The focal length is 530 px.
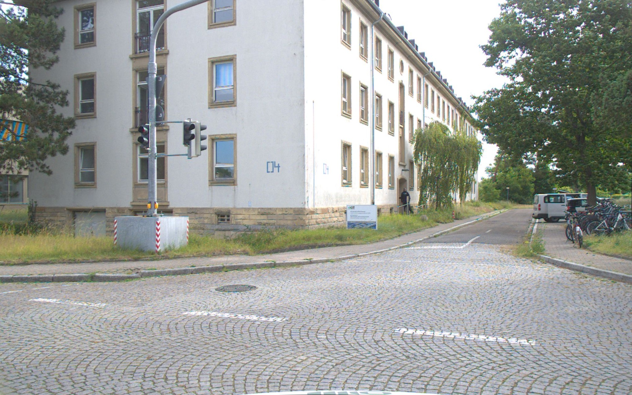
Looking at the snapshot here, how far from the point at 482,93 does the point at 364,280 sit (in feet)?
71.1

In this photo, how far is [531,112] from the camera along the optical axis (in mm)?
28011

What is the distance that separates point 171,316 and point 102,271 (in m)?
5.88

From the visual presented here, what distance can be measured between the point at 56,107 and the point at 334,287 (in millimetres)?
24806

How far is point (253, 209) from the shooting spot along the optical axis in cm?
2396

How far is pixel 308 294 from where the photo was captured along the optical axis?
8.78 meters

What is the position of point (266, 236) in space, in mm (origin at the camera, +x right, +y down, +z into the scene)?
(-2227, 1618, 21446)

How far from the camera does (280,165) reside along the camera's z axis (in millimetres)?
23485

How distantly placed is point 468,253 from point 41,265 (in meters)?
11.3

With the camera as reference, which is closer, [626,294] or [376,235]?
[626,294]

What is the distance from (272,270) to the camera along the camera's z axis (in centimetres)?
1278

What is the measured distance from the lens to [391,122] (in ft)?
120

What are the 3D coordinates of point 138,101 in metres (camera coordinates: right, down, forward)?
(-9.18, -4.45, 26.66)

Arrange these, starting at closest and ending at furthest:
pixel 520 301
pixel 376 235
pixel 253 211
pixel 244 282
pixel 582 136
pixel 520 301, pixel 244 282, pixel 376 235, pixel 253 211, pixel 582 136

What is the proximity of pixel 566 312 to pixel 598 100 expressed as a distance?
6.68 m

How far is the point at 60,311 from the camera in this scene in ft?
25.2

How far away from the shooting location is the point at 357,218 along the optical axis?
2210 centimetres

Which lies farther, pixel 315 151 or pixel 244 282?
pixel 315 151

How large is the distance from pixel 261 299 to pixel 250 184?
15970 mm

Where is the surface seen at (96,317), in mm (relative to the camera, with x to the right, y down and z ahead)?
(-3027, 1583, 7152)

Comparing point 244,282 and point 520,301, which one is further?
point 244,282

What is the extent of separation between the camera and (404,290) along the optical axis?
9.02m

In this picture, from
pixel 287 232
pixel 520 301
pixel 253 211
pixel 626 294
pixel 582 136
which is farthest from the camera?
pixel 582 136
